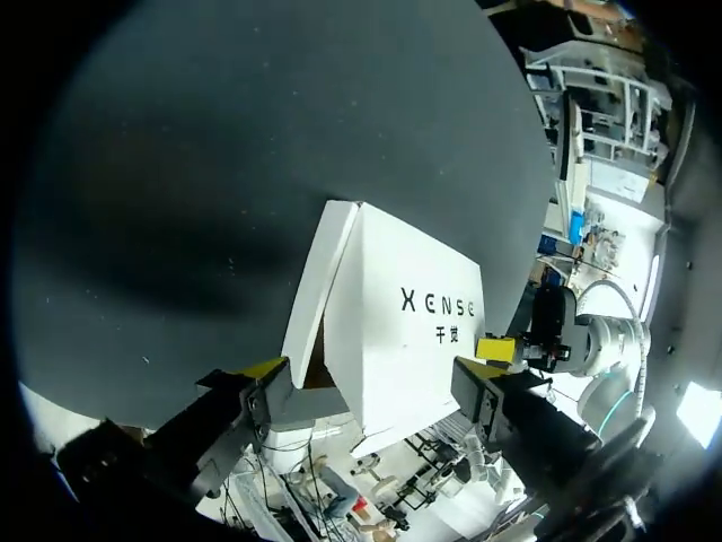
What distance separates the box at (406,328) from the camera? 151 millimeters.
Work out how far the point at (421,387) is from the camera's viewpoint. 154 millimeters.
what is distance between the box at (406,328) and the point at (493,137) 319 millimeters.
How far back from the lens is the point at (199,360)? 141 millimeters.
